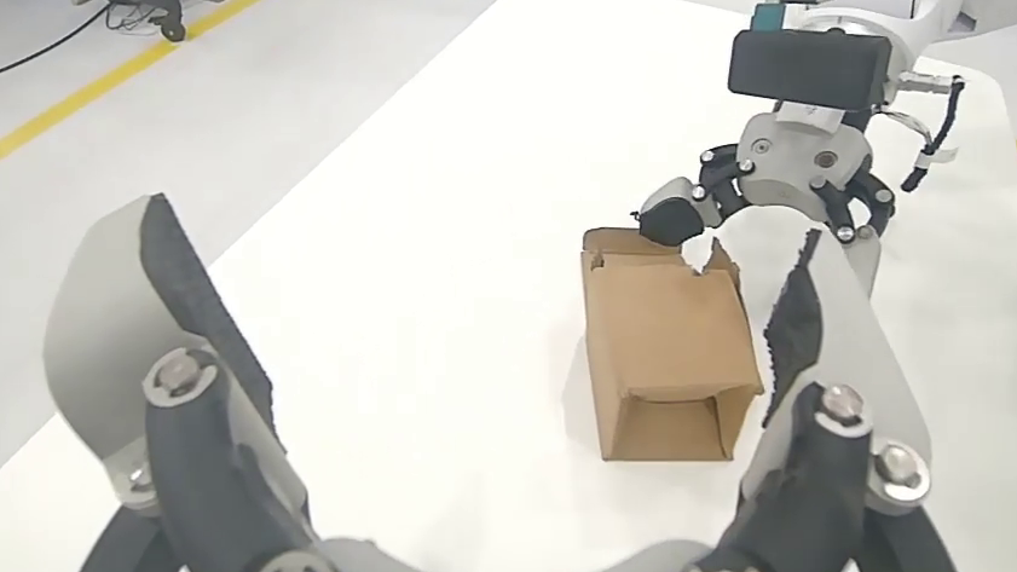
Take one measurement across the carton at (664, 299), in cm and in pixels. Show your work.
Actual span ≈ 15.7 cm
Edge pixels: (653, 211), (687, 461)
Span in pixels = √((687 − 653)² + (461 − 211)²) = 252 px
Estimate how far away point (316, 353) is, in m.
0.387
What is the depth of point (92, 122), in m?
1.614
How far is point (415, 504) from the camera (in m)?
0.320
